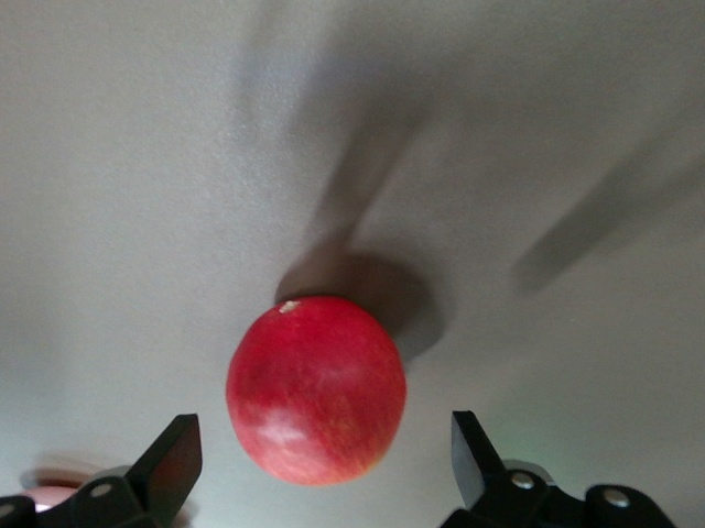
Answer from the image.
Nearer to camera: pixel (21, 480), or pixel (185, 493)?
pixel (185, 493)

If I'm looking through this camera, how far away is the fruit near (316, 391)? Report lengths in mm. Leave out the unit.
148

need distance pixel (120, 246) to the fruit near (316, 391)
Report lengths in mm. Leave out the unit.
120

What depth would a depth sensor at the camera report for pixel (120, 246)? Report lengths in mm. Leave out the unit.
198

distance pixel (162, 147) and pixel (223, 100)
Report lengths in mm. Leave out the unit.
34

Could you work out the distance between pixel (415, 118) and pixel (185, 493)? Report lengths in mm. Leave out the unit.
142

